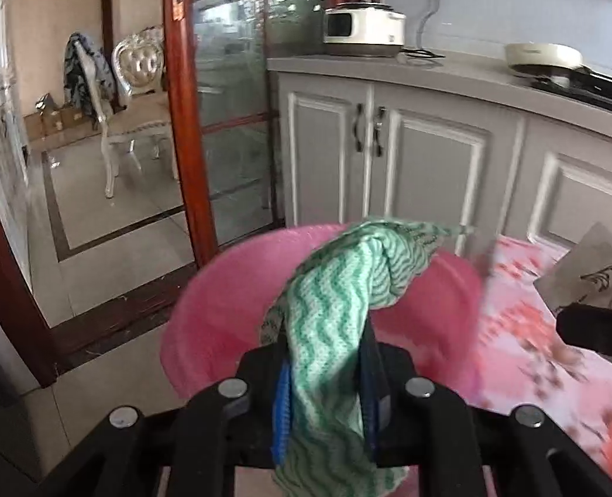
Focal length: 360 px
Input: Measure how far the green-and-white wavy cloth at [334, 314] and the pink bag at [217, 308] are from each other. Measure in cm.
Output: I'd say 22.8 cm.
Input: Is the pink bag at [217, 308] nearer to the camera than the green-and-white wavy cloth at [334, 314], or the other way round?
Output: The green-and-white wavy cloth, it seems.
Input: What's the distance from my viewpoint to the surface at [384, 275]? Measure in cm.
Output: Its depth is about 12.3 cm.
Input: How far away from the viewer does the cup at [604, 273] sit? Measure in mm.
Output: Depth: 115 mm.
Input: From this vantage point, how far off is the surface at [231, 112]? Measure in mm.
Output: The camera is 1196 mm from the surface at [231, 112].
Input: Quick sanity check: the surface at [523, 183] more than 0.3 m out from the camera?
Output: Yes
